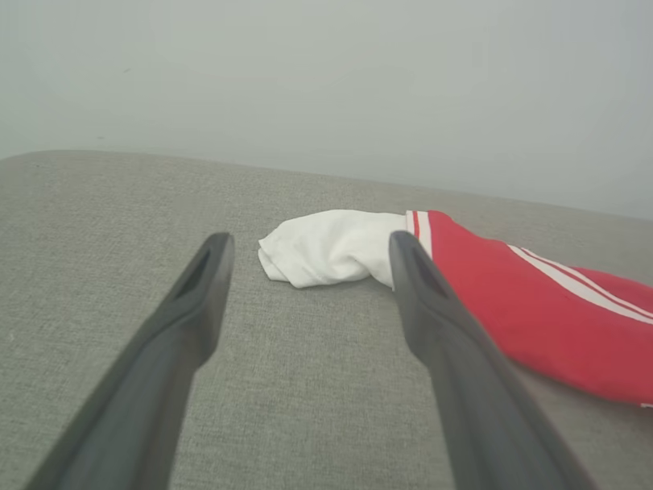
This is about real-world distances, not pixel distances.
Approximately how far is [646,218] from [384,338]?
594 mm

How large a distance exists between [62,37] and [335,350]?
0.561 meters

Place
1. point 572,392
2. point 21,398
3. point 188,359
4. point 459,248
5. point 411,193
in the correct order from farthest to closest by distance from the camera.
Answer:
point 411,193 → point 459,248 → point 572,392 → point 21,398 → point 188,359

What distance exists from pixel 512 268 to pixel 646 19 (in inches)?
17.08

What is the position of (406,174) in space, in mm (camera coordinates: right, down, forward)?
(118, -106, 584)

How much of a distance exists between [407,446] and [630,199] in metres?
0.598

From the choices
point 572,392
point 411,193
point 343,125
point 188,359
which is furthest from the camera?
point 343,125

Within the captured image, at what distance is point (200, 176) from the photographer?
0.395m

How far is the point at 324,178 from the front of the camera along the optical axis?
42.0cm

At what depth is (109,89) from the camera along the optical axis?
53.5 centimetres

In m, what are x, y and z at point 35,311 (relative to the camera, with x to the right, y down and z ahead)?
(-0.176, 0.040, 0.235)

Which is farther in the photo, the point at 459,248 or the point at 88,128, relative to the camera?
the point at 88,128

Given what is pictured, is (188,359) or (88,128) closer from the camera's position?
(188,359)

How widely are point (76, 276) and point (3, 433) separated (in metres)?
0.105

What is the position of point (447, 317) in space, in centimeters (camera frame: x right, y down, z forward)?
(2.3, 1.4, 7.7)

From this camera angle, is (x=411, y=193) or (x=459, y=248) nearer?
(x=459, y=248)

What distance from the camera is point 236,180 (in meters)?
0.396

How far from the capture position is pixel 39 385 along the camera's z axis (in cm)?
20.0

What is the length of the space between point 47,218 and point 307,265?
216 mm

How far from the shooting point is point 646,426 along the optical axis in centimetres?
21.6

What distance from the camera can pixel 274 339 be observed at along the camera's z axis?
0.236 meters

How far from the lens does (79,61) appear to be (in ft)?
1.689

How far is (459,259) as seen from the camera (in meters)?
0.261
